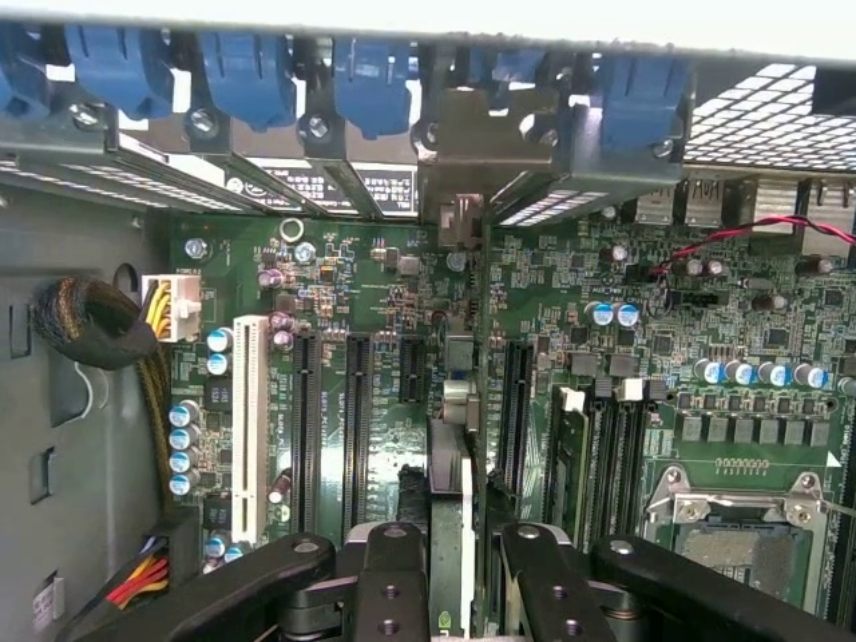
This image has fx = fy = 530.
Prompt: If we keep only the pixel columns to the left of the white connector's center, is the silver processor socket's center kept?
Response: no

Prompt: To keep the silver processor socket from colliding with the white connector, which sideways direction in the image should it not be moved, left or right?
Response: left

